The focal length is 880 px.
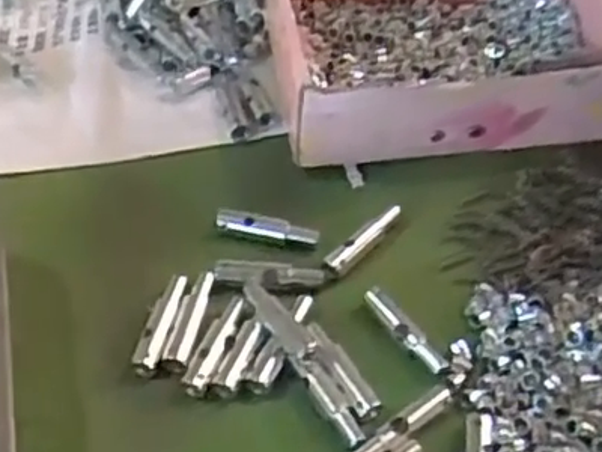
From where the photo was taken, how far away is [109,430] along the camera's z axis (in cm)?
36.9

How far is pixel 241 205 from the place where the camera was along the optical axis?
44.7 cm

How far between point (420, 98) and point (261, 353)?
148mm

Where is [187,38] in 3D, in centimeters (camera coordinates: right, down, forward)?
(-6.6, -10.8, 51.4)

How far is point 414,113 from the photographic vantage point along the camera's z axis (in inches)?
17.21

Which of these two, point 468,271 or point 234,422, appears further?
point 468,271

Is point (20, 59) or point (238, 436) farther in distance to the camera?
point (20, 59)

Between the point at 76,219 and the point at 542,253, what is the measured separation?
22.9 cm

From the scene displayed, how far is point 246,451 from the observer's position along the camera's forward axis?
1.176ft

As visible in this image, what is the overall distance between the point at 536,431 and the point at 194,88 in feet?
0.869

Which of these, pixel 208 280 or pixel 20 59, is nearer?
pixel 208 280

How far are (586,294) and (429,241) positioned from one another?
0.077 meters

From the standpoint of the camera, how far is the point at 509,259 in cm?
41.3

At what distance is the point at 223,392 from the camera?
1.233 feet

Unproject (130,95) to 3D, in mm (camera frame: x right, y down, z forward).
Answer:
(-97, -74, 503)

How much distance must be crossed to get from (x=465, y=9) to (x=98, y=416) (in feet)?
1.053

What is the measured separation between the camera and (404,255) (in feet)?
1.394

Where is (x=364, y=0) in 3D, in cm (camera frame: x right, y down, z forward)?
(3.7, -13.0, 51.6)

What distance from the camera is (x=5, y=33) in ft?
1.804

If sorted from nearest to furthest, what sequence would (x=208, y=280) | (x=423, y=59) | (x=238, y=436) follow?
(x=238, y=436) → (x=208, y=280) → (x=423, y=59)

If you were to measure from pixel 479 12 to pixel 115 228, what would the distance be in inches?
9.85

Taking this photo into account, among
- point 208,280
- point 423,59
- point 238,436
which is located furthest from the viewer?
point 423,59

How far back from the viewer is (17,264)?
428 mm
